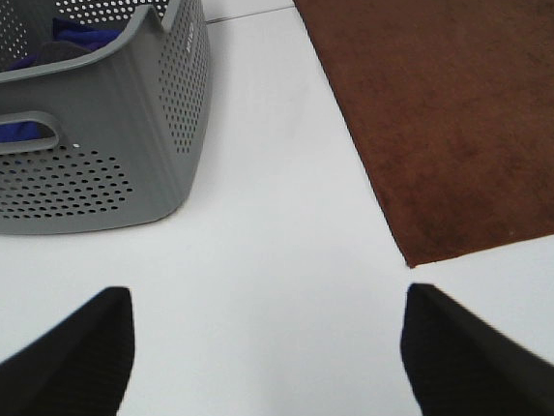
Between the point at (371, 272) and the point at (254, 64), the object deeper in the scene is the point at (254, 64).
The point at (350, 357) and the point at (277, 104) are 12.3 inches apart.
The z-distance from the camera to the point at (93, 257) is 17.8 inches.
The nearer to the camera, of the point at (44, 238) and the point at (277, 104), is the point at (44, 238).
